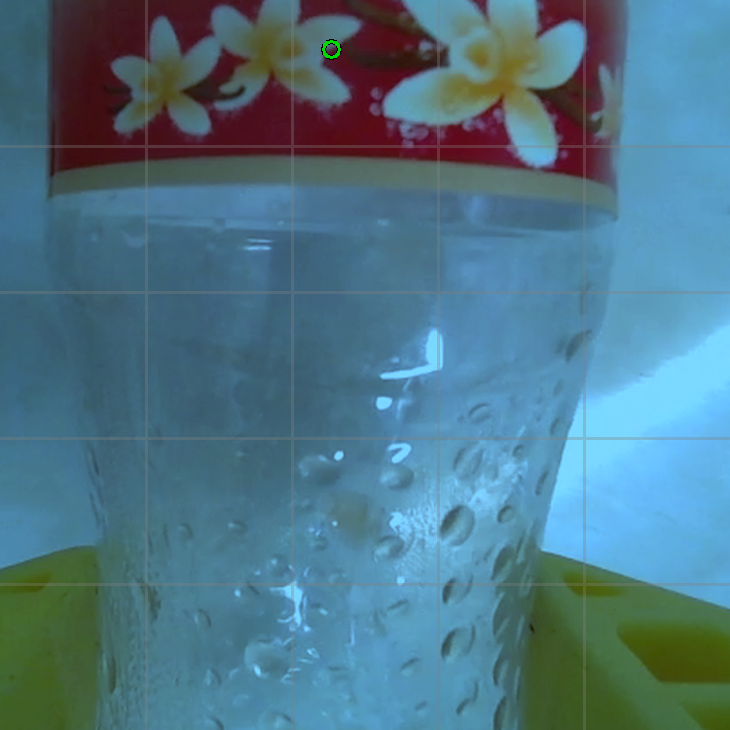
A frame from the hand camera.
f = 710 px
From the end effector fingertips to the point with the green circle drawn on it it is 67 mm.
